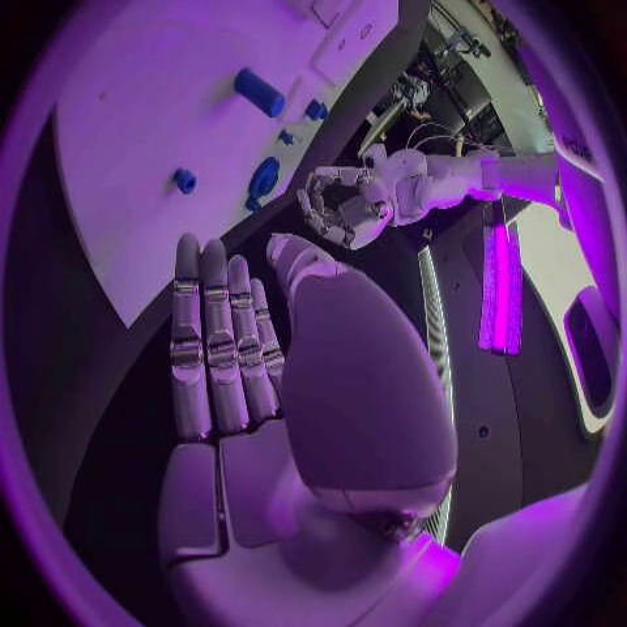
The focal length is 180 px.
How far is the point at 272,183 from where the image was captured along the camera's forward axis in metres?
0.25

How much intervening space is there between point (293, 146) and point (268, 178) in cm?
7.8

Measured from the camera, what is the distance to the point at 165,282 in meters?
0.19

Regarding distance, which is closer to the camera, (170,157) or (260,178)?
(170,157)

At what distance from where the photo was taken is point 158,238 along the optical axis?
126mm

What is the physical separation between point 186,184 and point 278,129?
152mm

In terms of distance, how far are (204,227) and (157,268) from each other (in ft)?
0.25

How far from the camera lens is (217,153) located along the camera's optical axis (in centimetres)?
12.6

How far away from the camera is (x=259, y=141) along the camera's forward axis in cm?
16.9

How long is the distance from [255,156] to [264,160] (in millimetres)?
32

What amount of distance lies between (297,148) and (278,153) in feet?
0.22

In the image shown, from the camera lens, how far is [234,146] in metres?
0.14

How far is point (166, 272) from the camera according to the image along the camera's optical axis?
0.576 feet

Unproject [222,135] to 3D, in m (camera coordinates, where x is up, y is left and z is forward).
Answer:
(0.123, 0.076, 0.113)

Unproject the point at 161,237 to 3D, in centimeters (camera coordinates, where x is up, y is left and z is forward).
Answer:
(5.8, 14.4, 12.9)

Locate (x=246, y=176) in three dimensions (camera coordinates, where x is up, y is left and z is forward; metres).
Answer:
(0.148, 0.087, 0.206)

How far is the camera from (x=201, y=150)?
4.18 inches

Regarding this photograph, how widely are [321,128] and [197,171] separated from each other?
315mm

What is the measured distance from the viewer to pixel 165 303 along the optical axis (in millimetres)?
236
